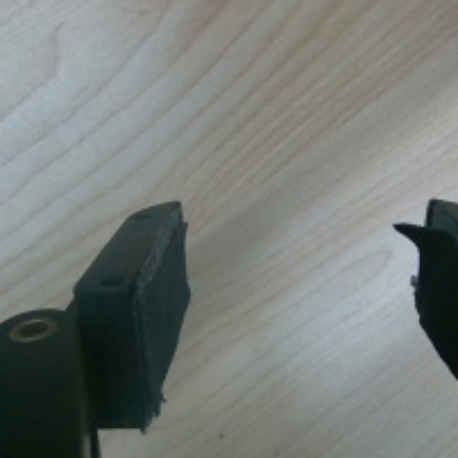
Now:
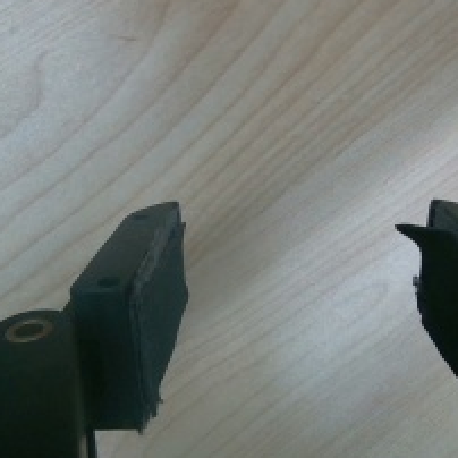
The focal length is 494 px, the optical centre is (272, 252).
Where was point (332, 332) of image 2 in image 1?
[336, 297]
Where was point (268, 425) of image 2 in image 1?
[273, 387]
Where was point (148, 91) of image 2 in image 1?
[159, 62]
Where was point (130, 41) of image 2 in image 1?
[142, 14]
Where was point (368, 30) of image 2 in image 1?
[372, 5]
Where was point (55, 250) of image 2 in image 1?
[68, 212]
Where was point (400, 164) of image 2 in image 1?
[403, 134]
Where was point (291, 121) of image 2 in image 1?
[297, 91]
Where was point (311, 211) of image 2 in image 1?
[316, 179]
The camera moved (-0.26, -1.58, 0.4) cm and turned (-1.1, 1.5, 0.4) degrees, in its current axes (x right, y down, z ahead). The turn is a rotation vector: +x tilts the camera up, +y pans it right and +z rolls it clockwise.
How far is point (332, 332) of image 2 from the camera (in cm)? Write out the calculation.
Match in image 1: (336, 297)
Lens distortion: small
Without the rotation = (336, 297) rotated by (1.1, -1.5, -0.4) degrees = (323, 287)
Disparity in y = 287 − 332 = -45 px
Pixels from centre = 287 − 252 = 35 px
Depth = (focal length × move down − pixels from centre × move ahead) ÷ disparity = (494 × (-1.58) − 35 × 0.4) ÷ (-45) = (-780.52 − 14) ÷ (-45) = -794.52 ÷ (-45) = 17.7 cm
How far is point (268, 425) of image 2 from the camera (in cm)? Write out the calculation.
Match in image 1: (273, 387)
Lens distortion: small
Without the rotation = (273, 387) rotated by (1.1, -1.5, -0.4) degrees = (261, 377)
Disparity in y = 377 − 425 = -48 px
Pixels from centre = 377 − 252 = 125 px
Depth = (focal length × move down − pixels from centre × move ahead) ÷ disparity = (494 × (-1.58) − 125 × 0.4) ÷ (-48) = (-780.52 − 50) ÷ (-48) = -830.52 ÷ (-48) = 17.3 cm
